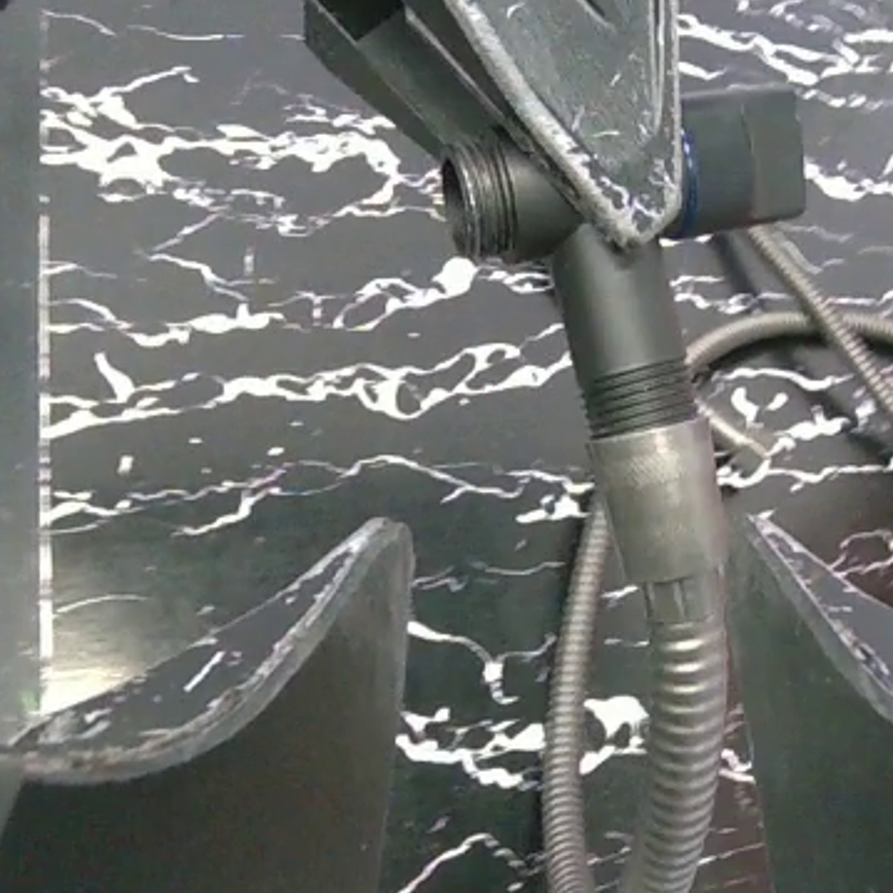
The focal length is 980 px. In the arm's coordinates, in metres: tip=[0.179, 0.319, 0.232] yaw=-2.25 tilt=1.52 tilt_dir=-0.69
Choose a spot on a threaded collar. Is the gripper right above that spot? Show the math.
Threaded collar: at (640, 448)
Where the gripper would land: (350, 849)
Error right in the image ≈ 0.013 m
Error up in the image ≈ 0.018 m
Image right, in the arm's axes = (cos(yaw), sin(yaw)) = (cos(-2.25), sin(-2.25)) = (-0.628, -0.778)
Image up, in the arm's axes = (-sin(yaw), cos(yaw)) = (0.778, -0.628)
Move = error right × image right + error up × image up = 0.013 × (-0.628, -0.778) + 0.018 × (0.778, -0.628) = (0.006, -0.021) m
New position = tip + move = (0.179, 0.319) + (0.006, -0.021) = (0.185, 0.298) m
Distance to move = √(0.006² + (-0.021)²) = 0.022 m
Lined up (within 0.02 m)? 0.022 ≥ 0.02, so no
